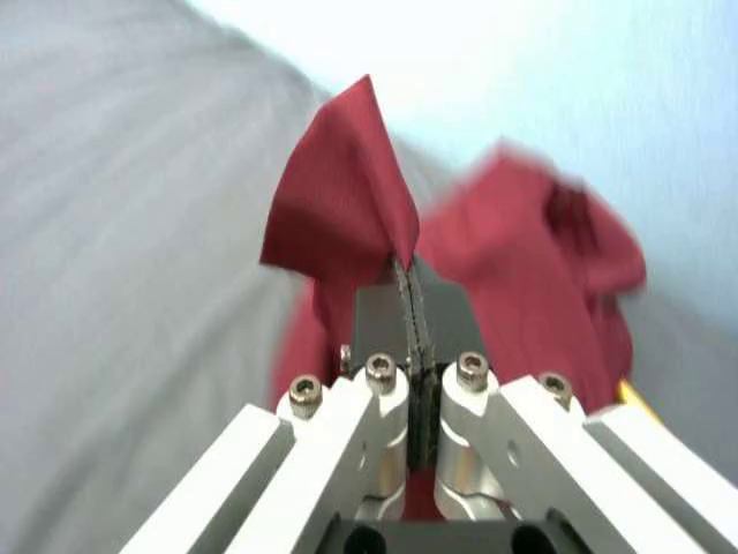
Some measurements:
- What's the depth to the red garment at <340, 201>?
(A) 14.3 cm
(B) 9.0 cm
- (A)
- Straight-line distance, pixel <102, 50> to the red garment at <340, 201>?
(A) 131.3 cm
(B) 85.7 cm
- (B)
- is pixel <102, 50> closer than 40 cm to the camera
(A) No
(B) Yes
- (A)
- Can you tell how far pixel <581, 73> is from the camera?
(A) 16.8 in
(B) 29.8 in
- (A)
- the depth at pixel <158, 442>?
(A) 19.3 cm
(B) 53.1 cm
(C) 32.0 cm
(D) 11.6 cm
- (C)
